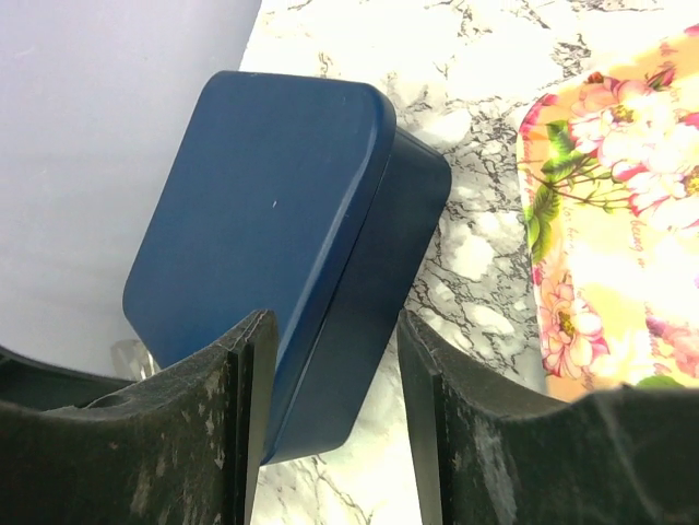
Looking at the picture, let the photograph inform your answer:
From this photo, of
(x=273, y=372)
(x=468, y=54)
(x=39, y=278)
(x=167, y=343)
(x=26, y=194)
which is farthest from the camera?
(x=39, y=278)

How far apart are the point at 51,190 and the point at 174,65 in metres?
0.158

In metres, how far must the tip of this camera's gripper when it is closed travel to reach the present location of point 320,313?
0.040

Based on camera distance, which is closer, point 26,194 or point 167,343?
point 167,343

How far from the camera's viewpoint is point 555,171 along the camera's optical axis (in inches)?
7.24

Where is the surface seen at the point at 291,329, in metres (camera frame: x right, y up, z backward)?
(-0.027, -0.028, -0.187)

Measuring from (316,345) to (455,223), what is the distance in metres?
0.092

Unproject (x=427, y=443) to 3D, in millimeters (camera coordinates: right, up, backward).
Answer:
(16, -38, -92)

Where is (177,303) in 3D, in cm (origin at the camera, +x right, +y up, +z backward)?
(-10.5, -2.3, -25.5)

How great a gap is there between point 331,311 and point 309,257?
0.085 feet

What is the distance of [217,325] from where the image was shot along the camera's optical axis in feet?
0.733

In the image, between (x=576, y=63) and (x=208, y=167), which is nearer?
(x=576, y=63)

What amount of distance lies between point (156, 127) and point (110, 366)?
258 millimetres

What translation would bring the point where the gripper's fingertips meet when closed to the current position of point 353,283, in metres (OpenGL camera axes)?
(0.006, 0.011, -0.047)

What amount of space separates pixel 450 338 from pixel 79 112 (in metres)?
0.364

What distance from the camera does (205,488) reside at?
0.260ft

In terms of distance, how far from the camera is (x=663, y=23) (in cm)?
16.7

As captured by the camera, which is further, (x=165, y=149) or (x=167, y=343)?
(x=165, y=149)

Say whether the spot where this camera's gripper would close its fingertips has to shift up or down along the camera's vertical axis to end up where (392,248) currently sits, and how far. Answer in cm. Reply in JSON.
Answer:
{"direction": "up", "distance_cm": 2.7}

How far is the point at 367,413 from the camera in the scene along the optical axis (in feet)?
0.774

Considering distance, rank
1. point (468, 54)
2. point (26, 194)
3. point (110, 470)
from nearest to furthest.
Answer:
point (110, 470) → point (468, 54) → point (26, 194)

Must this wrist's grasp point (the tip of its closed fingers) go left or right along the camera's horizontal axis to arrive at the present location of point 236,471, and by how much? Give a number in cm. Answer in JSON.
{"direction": "left", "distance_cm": 2.1}

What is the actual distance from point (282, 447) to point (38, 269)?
0.321m

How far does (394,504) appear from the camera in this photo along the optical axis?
21.5 cm

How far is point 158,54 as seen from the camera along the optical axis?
15.27 inches

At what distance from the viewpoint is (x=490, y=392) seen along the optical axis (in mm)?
77

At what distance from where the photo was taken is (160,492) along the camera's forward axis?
6.3cm
